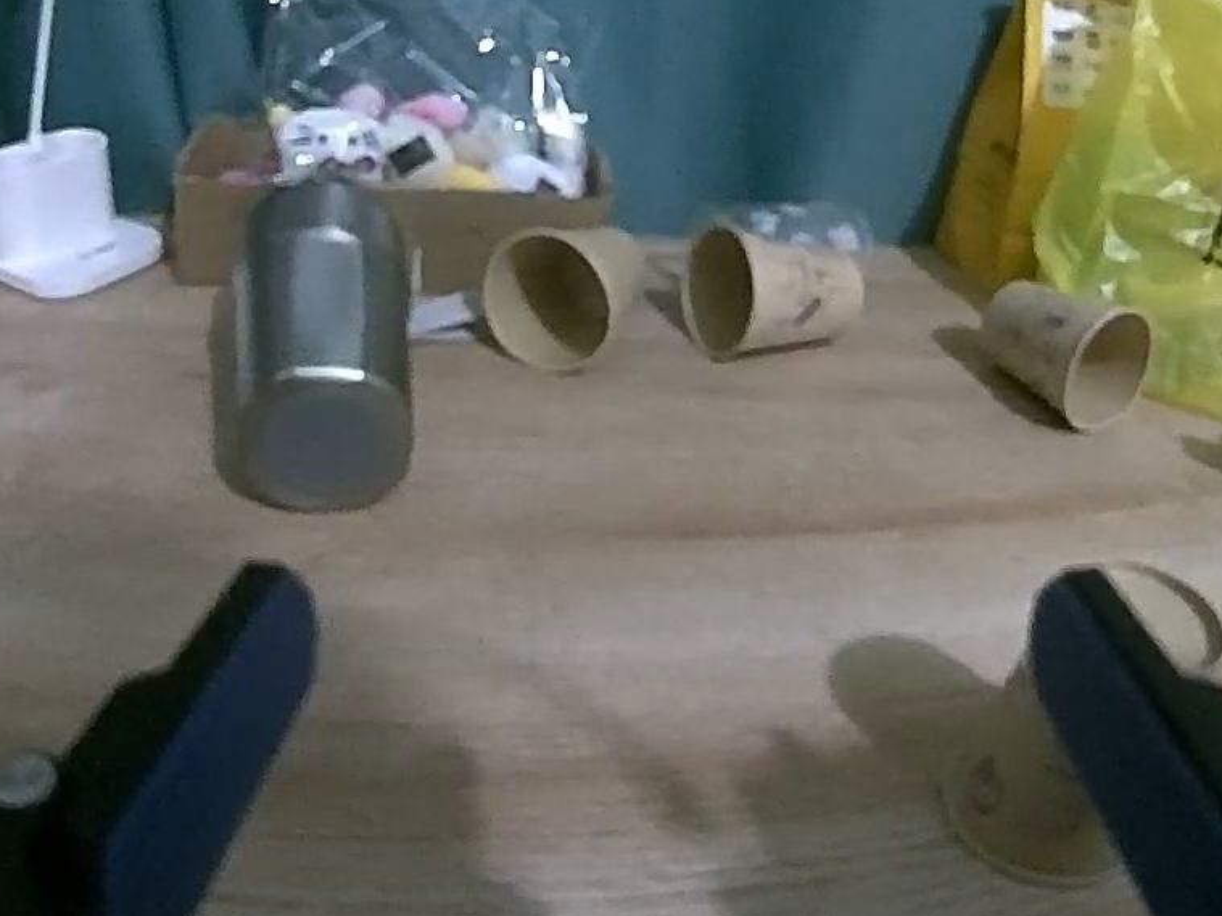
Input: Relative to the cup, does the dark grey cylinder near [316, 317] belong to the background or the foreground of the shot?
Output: The foreground
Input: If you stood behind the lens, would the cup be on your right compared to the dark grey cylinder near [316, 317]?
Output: Yes
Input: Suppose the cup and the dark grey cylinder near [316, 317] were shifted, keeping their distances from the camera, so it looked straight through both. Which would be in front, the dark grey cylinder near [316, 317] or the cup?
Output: The dark grey cylinder
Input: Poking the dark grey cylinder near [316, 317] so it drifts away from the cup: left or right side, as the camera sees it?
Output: Right
